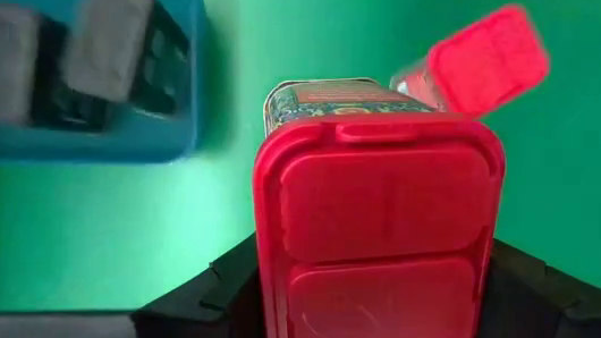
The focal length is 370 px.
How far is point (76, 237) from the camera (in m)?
0.259
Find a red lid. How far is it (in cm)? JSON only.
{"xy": [378, 183], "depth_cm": 6.7}
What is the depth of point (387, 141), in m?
0.065
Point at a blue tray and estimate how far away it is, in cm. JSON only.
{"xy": [143, 138], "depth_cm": 25.9}
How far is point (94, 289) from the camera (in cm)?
26.3
